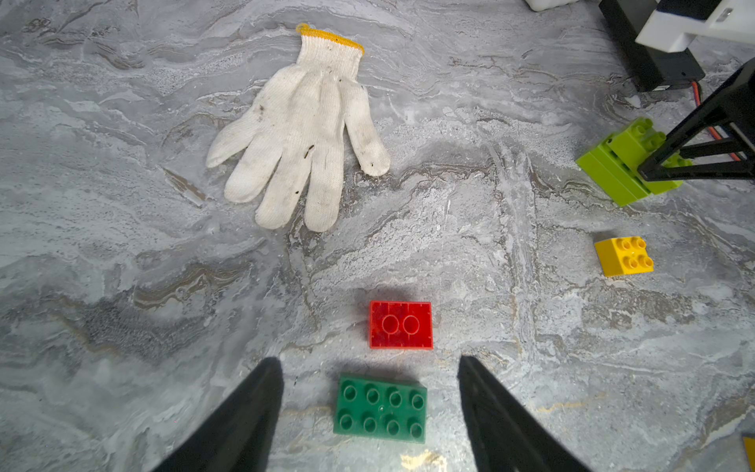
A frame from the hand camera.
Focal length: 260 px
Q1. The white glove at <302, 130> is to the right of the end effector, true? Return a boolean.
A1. false

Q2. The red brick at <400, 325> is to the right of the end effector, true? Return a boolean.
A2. true

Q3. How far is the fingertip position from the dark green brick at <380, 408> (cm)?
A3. Looks like 11.3 centimetres.

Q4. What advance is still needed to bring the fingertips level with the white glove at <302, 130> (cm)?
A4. 20.3 centimetres in the pointing direction.

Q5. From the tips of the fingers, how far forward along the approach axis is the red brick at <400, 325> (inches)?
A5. The red brick at <400, 325>: 3.3 inches.

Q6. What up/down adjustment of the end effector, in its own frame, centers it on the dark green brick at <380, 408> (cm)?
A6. Shift 10.2 centimetres down.

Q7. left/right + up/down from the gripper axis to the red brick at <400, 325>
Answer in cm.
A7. The gripper should go 2.2 centimetres right and 6.7 centimetres down.

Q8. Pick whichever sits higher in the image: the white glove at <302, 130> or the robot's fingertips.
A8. In the image, the white glove at <302, 130> appears higher than the robot's fingertips.

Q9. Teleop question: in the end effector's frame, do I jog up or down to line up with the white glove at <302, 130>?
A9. It's up.

